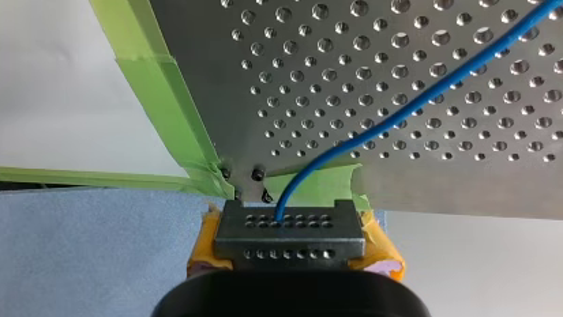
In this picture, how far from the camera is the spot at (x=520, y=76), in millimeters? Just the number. 227
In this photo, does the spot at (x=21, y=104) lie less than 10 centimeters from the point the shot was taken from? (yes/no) No
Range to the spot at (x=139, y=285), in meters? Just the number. 0.517
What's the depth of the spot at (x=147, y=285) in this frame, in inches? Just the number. 20.4
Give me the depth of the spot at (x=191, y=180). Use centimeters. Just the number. 38.3
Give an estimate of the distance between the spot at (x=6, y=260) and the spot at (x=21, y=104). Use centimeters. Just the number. 25.8
